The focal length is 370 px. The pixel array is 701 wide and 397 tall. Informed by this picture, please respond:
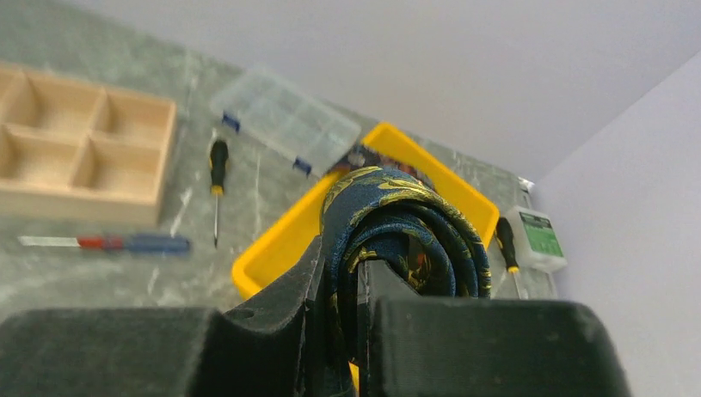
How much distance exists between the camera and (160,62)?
0.588 meters

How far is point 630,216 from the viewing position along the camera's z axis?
593 millimetres

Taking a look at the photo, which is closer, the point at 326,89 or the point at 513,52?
the point at 513,52

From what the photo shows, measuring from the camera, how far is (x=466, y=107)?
687 mm

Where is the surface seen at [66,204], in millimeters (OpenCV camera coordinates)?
(-286, 6, 383)

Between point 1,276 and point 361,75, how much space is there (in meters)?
0.538

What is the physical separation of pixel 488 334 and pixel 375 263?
7.7 cm

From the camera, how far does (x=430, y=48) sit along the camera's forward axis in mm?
605

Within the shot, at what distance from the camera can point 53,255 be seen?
38.2 cm

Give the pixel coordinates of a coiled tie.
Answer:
(404, 229)

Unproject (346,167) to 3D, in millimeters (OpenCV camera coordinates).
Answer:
(-5, -41, 505)

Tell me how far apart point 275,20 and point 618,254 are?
0.671 meters

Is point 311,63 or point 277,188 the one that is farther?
point 311,63

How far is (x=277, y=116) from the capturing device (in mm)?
562

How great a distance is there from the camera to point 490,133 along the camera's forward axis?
73.2 centimetres

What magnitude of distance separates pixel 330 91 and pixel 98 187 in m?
0.398

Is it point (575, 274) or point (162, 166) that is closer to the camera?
point (162, 166)

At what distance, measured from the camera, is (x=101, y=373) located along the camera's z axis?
0.100 ft
